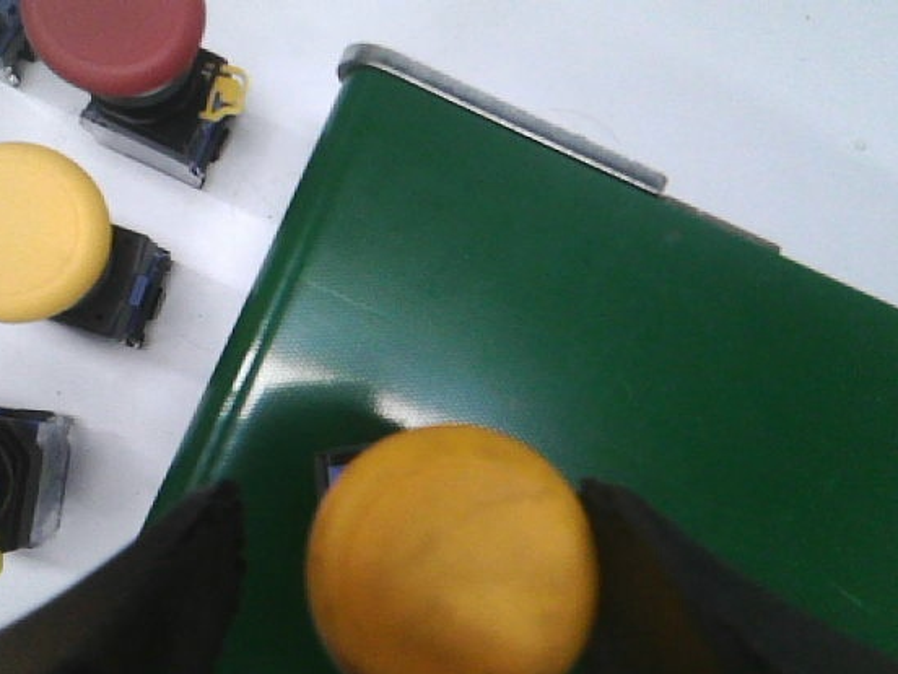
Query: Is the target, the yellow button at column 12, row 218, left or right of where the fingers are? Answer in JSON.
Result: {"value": "left"}
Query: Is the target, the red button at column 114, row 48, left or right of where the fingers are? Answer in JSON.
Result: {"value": "left"}
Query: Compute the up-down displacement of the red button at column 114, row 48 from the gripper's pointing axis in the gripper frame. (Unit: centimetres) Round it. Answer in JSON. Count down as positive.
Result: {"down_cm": -7}
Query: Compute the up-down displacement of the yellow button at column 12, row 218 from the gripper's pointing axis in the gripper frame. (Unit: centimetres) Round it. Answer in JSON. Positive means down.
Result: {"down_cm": -4}
